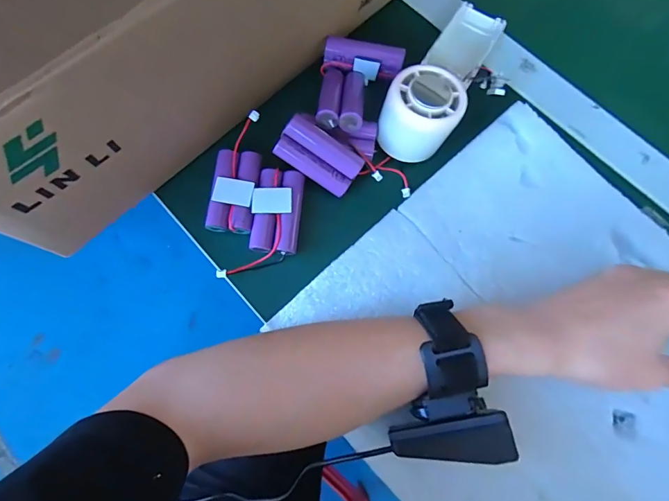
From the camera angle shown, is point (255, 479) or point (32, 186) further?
point (255, 479)

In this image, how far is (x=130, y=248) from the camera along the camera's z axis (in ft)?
3.46

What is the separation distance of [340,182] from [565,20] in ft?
2.59

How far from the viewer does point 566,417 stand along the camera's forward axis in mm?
295

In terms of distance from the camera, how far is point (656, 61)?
756 mm

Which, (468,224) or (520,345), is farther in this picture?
(468,224)

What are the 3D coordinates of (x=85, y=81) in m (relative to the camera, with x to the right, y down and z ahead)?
(-0.121, -0.082, 0.175)

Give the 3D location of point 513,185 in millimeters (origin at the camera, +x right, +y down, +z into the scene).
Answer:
(141, -54, 331)

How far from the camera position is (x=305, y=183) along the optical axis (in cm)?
32.4

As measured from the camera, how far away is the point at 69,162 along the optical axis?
20.8cm

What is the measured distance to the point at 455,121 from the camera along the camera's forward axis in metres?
0.30

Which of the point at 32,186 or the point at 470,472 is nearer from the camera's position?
the point at 32,186

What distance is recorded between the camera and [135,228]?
1.00m

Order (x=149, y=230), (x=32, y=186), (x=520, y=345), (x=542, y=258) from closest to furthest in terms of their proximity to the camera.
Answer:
(x=32, y=186) < (x=520, y=345) < (x=542, y=258) < (x=149, y=230)

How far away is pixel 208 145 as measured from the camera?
320 millimetres

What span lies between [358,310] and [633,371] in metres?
0.16

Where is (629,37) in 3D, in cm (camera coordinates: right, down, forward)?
(53.7, -39.6, 76.9)

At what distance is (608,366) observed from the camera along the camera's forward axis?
242 mm

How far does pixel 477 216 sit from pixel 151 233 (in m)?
0.94

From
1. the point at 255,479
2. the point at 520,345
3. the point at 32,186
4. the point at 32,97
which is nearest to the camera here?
the point at 32,97

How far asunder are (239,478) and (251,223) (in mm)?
328

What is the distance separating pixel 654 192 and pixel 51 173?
1.459ft

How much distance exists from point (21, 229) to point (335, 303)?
0.21 meters
